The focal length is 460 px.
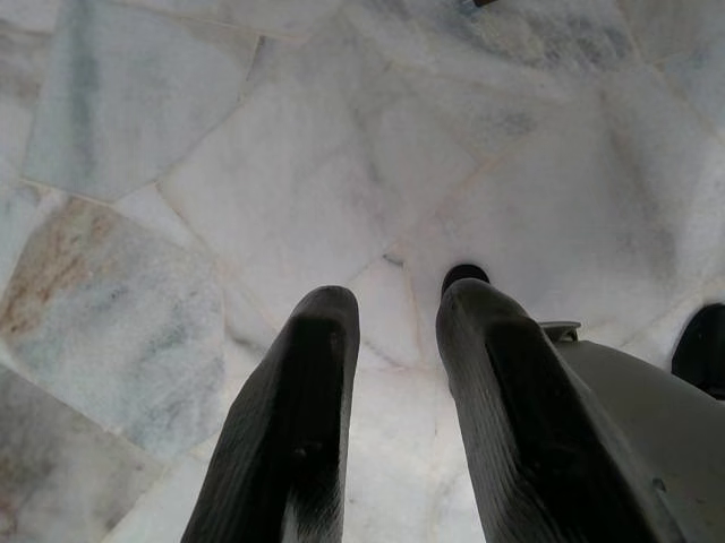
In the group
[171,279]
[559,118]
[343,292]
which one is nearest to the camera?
[343,292]

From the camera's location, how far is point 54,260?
2.503ft

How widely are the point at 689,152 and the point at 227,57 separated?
67.5 centimetres

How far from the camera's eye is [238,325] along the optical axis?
71.1 cm

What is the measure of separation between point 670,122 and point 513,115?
20.7 cm

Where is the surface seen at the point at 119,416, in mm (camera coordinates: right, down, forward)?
(-398, 237, 750)

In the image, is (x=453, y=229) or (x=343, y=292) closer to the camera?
(x=343, y=292)

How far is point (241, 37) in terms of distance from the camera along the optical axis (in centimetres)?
70.6

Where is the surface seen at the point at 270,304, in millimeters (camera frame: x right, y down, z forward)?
(-143, 51, 702)

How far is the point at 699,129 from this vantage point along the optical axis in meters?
0.620

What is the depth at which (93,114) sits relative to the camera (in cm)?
74.8

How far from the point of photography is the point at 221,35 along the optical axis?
71.1cm

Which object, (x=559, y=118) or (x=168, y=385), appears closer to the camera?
(x=559, y=118)

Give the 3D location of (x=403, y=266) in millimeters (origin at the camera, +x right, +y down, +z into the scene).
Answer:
(55, -7, 670)

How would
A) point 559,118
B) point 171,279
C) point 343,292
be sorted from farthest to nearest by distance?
point 171,279
point 559,118
point 343,292

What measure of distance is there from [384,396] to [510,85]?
1.568 feet

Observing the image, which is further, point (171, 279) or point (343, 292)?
point (171, 279)

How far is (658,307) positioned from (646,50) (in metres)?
0.351

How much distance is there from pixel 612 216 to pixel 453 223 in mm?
215

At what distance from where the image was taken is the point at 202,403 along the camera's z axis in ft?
2.373

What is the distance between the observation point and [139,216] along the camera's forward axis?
73.6 cm

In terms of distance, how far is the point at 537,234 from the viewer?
0.645 meters

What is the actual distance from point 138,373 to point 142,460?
5.59 inches
